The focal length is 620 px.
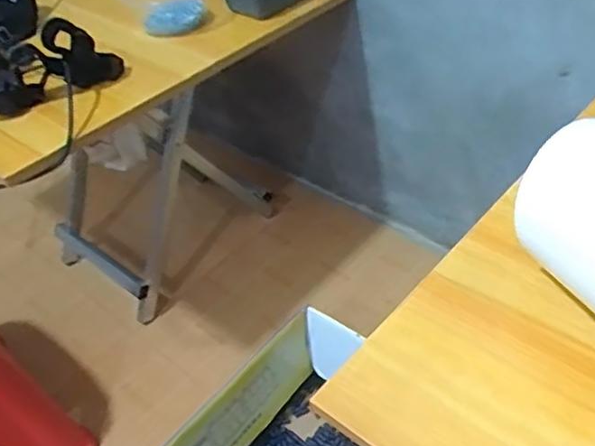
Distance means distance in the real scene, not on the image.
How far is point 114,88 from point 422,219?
25.00 inches

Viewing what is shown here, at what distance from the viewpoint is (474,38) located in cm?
89.0

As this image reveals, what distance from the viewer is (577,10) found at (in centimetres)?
75.4

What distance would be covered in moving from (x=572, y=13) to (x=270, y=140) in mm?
797

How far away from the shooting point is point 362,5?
100.5cm

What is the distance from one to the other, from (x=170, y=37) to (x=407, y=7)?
0.36 meters

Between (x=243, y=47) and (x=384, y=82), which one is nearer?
(x=243, y=47)

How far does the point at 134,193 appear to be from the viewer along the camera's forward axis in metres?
1.48

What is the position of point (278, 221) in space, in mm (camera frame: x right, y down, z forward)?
(-39, -3, 1398)

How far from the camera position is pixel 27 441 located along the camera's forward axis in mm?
907

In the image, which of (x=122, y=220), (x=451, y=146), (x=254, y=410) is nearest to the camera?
(x=254, y=410)

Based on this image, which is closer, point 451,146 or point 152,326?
point 451,146

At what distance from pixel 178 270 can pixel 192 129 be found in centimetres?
44.4

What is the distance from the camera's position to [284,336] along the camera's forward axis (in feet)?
3.05

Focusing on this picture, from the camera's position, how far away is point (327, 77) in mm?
1190

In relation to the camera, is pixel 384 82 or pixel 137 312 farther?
pixel 137 312

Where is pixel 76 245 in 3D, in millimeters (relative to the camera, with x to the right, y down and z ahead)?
(-454, 47, 1351)

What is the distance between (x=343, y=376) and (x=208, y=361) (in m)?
0.72

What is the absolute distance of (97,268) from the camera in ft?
4.45

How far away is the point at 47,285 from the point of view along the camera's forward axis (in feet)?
4.47

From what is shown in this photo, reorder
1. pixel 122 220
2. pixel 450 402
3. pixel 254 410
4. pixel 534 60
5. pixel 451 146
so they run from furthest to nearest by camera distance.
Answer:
pixel 122 220 > pixel 451 146 > pixel 254 410 > pixel 534 60 > pixel 450 402

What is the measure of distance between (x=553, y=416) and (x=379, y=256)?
844 mm

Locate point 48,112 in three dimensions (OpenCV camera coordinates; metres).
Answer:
(-0.314, -0.141, 0.837)
